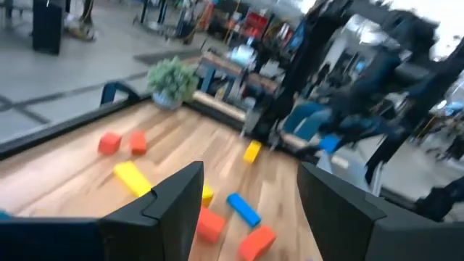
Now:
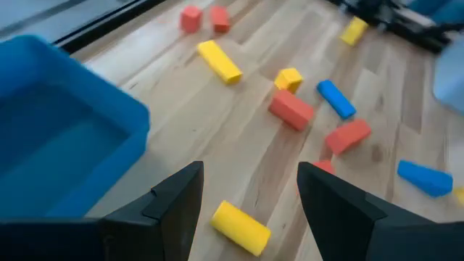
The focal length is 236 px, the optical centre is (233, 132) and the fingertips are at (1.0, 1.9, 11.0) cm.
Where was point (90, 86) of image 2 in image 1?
out of view
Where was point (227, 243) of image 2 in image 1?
out of view
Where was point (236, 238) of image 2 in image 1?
out of view
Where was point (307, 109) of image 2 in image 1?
[220, 222]
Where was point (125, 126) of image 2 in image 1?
out of view
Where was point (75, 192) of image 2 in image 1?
out of view
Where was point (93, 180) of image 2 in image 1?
out of view
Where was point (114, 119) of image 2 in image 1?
out of view
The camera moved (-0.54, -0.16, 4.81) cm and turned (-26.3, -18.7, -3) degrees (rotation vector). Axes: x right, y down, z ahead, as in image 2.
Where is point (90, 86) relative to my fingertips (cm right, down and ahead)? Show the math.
In image 1: out of view, so can't triangulate
Depth by eye ≈ 27.5 cm
Right of the camera ≈ -16.9 cm
Down from the camera ≈ -5.4 cm
Offset = (right, down, depth) − fingertips = (-16.9, -5.4, 27.5) − (1.0, 1.9, 11.0) = (-17.9, -7.3, 16.5) cm
Is that point where the fingertips would close? no
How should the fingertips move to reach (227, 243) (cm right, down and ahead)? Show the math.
In image 1: out of view, so can't triangulate
Depth by eye ≈ 25.6 cm
Right of the camera ≈ -0.7 cm
Down from the camera ≈ 12.2 cm
Offset = (right, down, depth) − fingertips = (-0.7, 12.2, 25.6) − (1.0, 1.9, 11.0) = (-1.7, 10.3, 14.6) cm
Is that point where the fingertips would close? no
